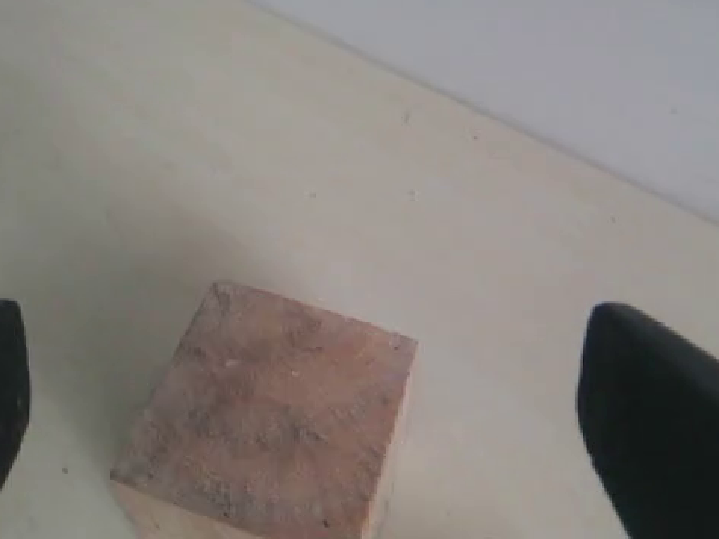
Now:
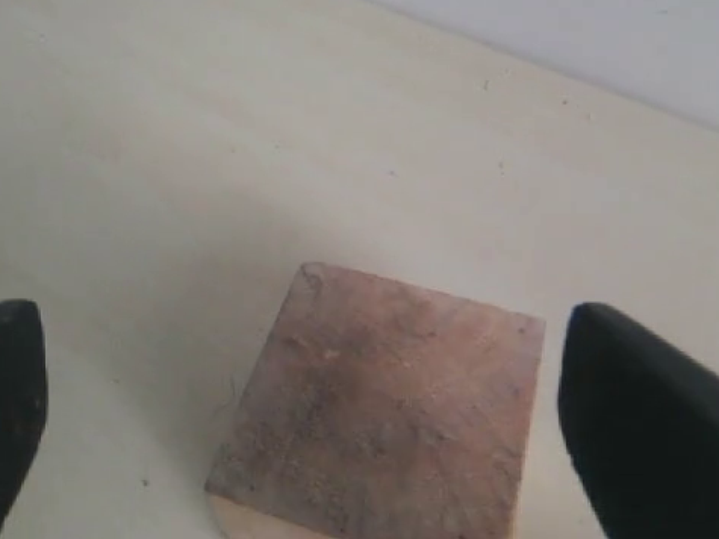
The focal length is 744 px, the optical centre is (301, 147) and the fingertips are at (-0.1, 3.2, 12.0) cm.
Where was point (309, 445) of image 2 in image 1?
[204, 442]
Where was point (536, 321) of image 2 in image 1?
[409, 340]
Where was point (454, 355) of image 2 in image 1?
[336, 367]
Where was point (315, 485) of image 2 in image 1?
[206, 476]
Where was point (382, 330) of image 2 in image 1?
[277, 344]
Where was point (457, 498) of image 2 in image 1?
[325, 490]
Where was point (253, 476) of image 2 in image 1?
[153, 466]
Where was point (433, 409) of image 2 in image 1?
[314, 413]
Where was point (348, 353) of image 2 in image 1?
[246, 363]
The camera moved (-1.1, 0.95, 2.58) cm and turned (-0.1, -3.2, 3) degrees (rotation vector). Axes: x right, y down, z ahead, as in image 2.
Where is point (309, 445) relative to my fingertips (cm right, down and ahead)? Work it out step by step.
Match in image 1: (204, 442)
Lens distortion: small
With the camera's turn undone = (204, 442) rotated by (0.1, 3.2, -3) degrees = (261, 443)
Parallax in x = 261 − 309 = -48 px
Pixels from centre = 261 − 301 = -40 px
Depth = (focal length × move right − pixels from centre × move ahead) ÷ parallax = (744 × (-1.1) − (-40) × 2.58) ÷ (-48) = (-818.4 − (-103.2)) ÷ (-48) = -715.2 ÷ (-48) = 14.9 cm
Right of the camera = (x − centre x) × depth ÷ focal length = (309 − 301) × 14.9 ÷ 744 = 0.2 cm
Down from the camera = (y − centre y) × depth ÷ focal length = (445 − 147) × 14.9 ÷ 744 = 6.0 cm
From the fingertips = (right, down, depth) − fingertips = (0.2, 6.0, 14.9) − (-0.1, 3.2, 12.0) = (0.3, 2.8, 2.9) cm
Between the fingers? no
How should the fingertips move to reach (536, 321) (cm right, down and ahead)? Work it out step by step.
Match in image 1: (409, 340)
Lens distortion: small
With the camera's turn undone = (409, 340) rotated by (0.1, 3.2, -3) degrees = (462, 333)
Parallax in x = 462 − 536 = -74 px
Pixels from centre = 462 − 301 = 161 px
Depth = (focal length × move right − pixels from centre × move ahead) ÷ parallax = (744 × (-1.1) − 161 × 2.58) ÷ (-74) = (-818.4 − 415.38) ÷ (-74) = -1233.78 ÷ (-74) = 16.7 cm
Right of the camera = (x − centre x) × depth ÷ focal length = (536 − 301) × 16.7 ÷ 744 = 5.3 cm
Down from the camera = (y − centre y) × depth ÷ focal length = (321 − 147) × 16.7 ÷ 744 = 3.9 cm
From the fingertips = (right, down, depth) − fingertips = (5.3, 3.9, 16.7) − (-0.1, 3.2, 12.0) = (5.4, 0.7, 4.7) cm
Between the fingers? no
